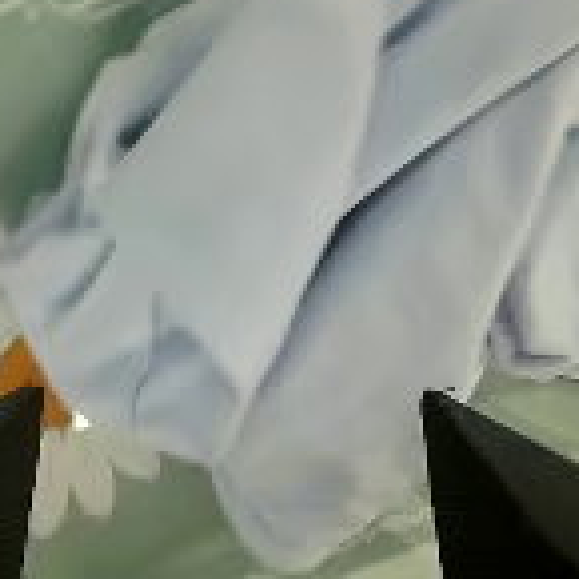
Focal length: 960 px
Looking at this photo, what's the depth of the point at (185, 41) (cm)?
26.5 cm.

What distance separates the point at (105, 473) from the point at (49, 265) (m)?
0.079 m.

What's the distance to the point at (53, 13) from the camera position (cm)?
24.3 cm.

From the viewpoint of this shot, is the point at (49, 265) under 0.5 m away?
Yes.

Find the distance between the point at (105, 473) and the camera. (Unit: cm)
30.9 cm.

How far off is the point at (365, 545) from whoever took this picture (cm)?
41.1 cm.

